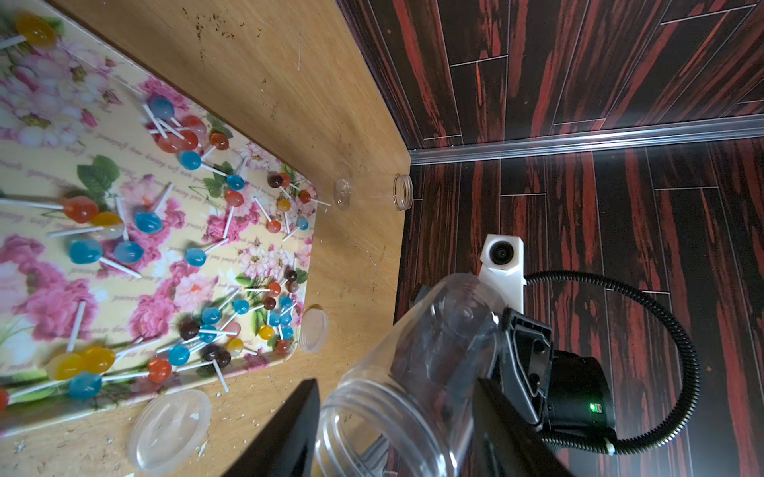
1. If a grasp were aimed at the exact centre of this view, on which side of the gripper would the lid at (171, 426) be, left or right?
left
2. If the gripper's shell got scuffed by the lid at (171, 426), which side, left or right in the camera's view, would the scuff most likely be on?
left
